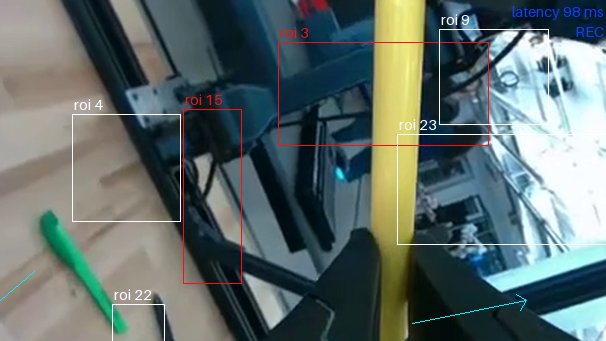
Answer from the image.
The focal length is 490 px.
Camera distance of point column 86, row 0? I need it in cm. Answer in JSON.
{"answer_cm": 62.0}

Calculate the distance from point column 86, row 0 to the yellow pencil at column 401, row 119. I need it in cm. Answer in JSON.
{"answer_cm": 62.7}

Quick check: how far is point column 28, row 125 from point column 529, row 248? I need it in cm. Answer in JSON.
{"answer_cm": 483.7}

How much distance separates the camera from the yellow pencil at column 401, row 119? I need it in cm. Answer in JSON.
{"answer_cm": 9.5}

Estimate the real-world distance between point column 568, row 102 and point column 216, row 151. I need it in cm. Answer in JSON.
{"answer_cm": 456.1}

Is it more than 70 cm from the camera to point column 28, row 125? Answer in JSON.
{"answer": false}

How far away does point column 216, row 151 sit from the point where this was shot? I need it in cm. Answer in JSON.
{"answer_cm": 62.1}

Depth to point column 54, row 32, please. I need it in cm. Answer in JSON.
{"answer_cm": 56.7}

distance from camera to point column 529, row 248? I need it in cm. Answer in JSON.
{"answer_cm": 457.9}

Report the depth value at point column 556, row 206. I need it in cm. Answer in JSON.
{"answer_cm": 447.7}

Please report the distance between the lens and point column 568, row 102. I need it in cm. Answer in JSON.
{"answer_cm": 434.5}

